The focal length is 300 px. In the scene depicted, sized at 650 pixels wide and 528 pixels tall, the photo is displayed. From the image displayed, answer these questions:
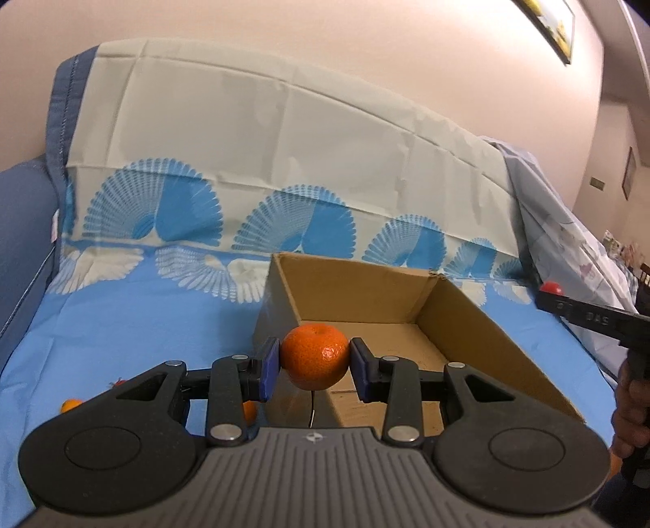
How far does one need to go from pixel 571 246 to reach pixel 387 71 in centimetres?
84.4

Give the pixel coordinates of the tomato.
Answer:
[551, 287]

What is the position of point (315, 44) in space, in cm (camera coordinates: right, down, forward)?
(-0.4, -58.1, 61.3)

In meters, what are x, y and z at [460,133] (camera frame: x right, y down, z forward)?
(0.412, -0.398, 0.731)

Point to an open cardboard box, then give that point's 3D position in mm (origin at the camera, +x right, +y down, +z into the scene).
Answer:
[479,321], at (248, 75, 408)

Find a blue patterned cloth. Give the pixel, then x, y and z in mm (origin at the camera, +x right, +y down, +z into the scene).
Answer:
(122,309), at (-280, 54, 369)

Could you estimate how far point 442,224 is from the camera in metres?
0.786

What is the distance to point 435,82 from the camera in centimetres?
76.6

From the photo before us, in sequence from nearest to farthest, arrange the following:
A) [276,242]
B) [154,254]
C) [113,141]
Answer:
1. [113,141]
2. [154,254]
3. [276,242]

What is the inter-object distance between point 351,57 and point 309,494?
0.874m

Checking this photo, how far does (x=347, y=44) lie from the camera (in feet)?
2.080

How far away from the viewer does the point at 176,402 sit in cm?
7.3

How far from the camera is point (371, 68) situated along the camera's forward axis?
690 millimetres

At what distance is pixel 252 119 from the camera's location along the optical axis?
51.6cm

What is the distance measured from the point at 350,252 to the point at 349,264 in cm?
30.2

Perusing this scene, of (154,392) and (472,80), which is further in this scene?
(472,80)

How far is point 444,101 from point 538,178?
0.424 meters

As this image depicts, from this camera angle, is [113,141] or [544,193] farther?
[544,193]

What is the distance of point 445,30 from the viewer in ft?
2.242

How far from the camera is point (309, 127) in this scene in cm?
56.7
